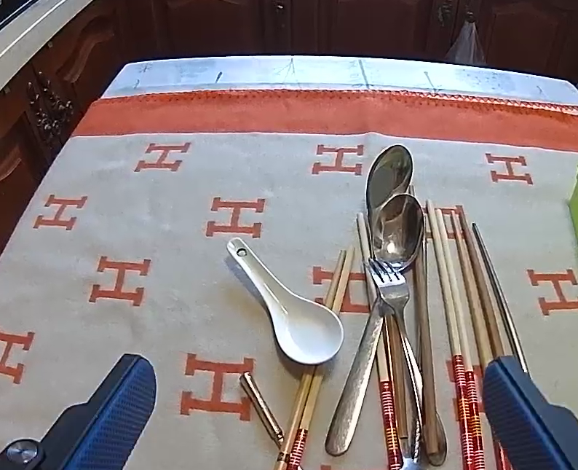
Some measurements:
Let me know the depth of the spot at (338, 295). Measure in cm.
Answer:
31.9 cm
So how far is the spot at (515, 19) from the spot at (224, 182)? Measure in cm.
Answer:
86.3 cm
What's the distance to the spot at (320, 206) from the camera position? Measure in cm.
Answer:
38.4 cm
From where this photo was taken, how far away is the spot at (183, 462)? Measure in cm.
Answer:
24.4 cm
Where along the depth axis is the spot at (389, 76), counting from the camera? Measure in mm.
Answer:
543 mm
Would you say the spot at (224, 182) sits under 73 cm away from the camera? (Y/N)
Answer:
Y
